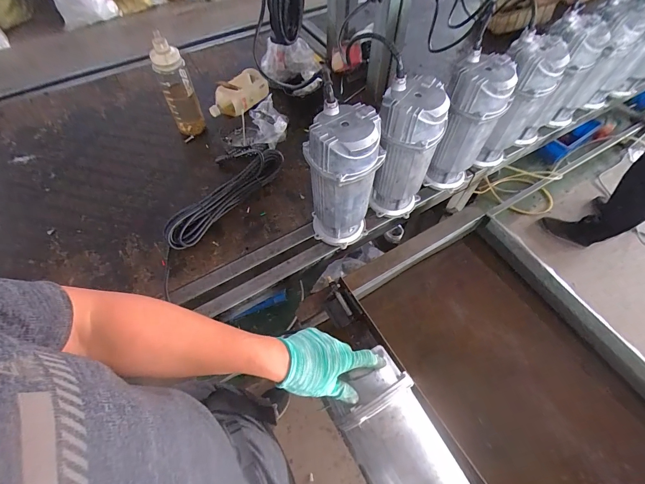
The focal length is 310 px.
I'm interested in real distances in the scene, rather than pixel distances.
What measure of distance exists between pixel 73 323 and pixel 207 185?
23.46 inches

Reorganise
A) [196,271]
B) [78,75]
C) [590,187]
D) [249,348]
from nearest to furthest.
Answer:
[249,348] < [196,271] < [78,75] < [590,187]

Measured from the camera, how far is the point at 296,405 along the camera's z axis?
1.289m

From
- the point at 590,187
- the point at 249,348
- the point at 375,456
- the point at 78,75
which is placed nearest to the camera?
the point at 249,348

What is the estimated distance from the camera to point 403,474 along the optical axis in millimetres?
421

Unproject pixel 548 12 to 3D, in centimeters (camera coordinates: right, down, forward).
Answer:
(90.7, -92.1, 124.9)

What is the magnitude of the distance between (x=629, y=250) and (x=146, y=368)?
2.287 meters

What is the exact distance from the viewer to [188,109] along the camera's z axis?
0.909 m

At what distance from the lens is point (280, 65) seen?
1050mm

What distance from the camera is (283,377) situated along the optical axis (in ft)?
1.335

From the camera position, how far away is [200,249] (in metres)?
0.732

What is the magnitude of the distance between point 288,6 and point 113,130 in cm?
76.2

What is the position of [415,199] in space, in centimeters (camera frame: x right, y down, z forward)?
(24.1, -11.1, 80.1)

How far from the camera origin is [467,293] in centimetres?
77.3

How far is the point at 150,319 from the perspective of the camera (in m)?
0.364

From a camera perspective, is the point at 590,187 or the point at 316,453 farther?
the point at 590,187

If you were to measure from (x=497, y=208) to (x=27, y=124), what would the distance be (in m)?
1.972

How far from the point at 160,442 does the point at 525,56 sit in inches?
34.59

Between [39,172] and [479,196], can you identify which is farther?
[479,196]

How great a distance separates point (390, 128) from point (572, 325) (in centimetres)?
60.7

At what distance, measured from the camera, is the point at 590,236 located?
5.383ft

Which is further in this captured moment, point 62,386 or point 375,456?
point 375,456

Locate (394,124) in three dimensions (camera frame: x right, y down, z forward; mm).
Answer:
(131, -216, 569)
